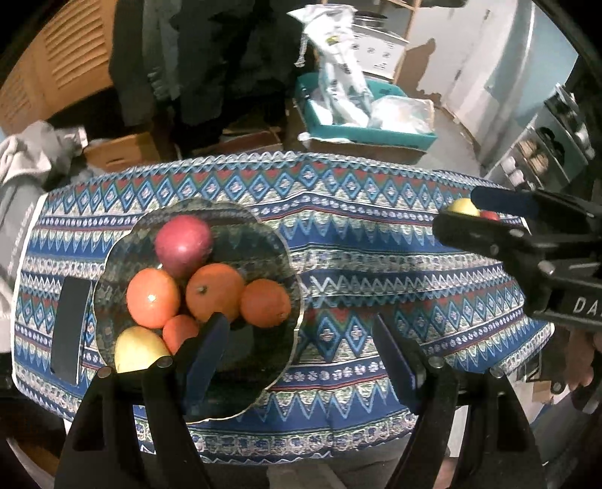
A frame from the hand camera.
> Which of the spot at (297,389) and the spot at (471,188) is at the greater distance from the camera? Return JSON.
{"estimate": "spot at (471,188)"}
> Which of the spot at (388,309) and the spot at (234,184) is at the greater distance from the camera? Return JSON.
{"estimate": "spot at (234,184)"}
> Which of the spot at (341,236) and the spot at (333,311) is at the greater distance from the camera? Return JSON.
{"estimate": "spot at (341,236)"}
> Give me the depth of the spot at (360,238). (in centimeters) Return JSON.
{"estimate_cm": 29.5}
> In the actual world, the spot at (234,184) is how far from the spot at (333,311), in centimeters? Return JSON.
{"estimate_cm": 21.8}
